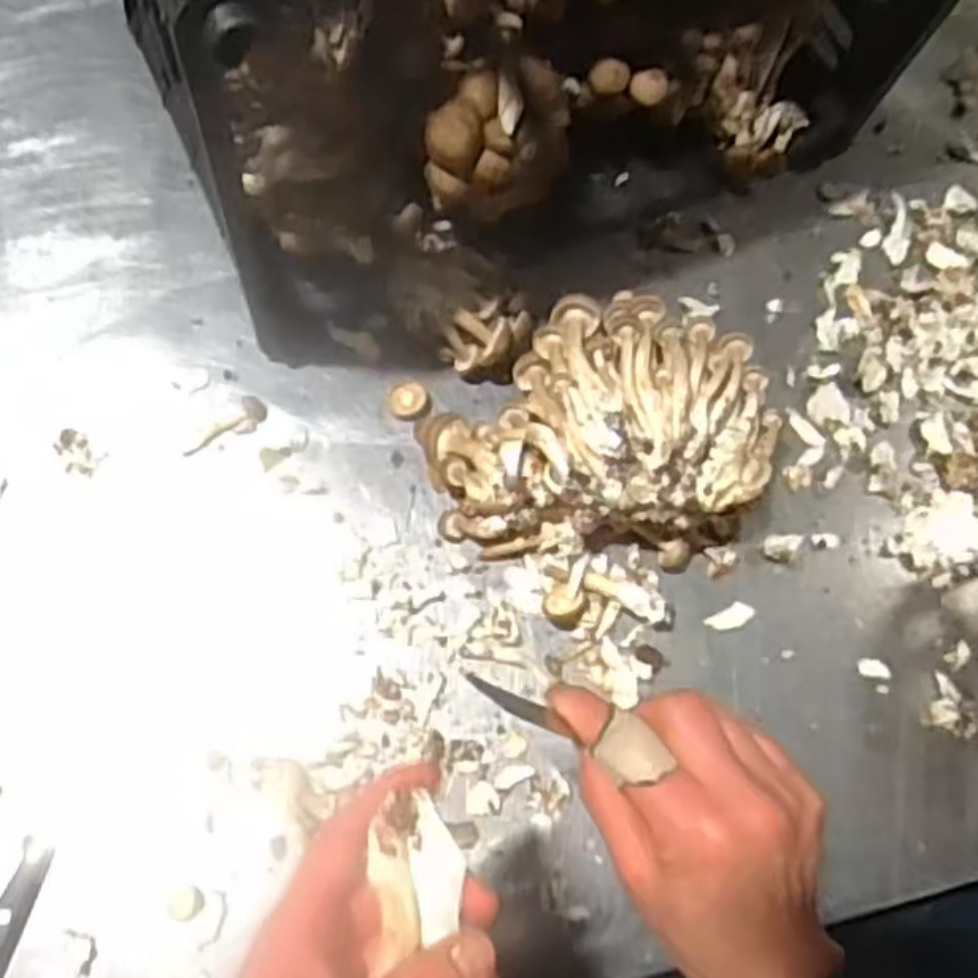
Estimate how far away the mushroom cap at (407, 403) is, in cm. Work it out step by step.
Endpoints: (387, 401), (431, 401)
True size ≈ 3.0 cm
Apparent size = 431 - 387 = 44 px
Focal length ≈ 950 px
Depth = focal length · true size / apparent size = 950 · 3.0 / 44 = 64.8 cm
